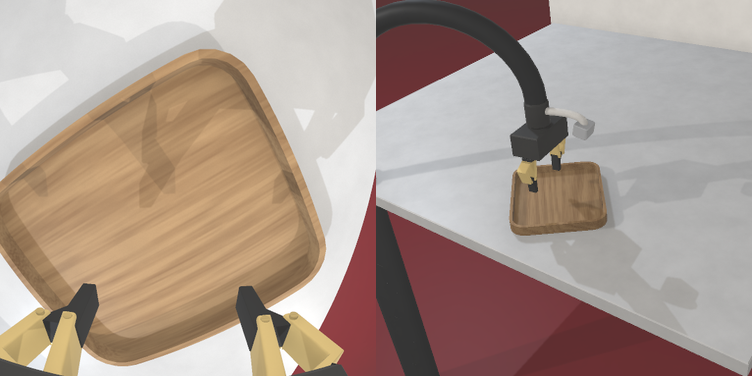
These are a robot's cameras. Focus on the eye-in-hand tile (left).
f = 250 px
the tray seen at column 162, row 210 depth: 169 mm
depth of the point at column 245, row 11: 146 mm
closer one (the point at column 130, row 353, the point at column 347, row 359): the point at column 130, row 353
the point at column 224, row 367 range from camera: 215 mm
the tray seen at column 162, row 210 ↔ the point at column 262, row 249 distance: 81 mm
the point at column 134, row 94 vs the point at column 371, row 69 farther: the point at column 371, row 69
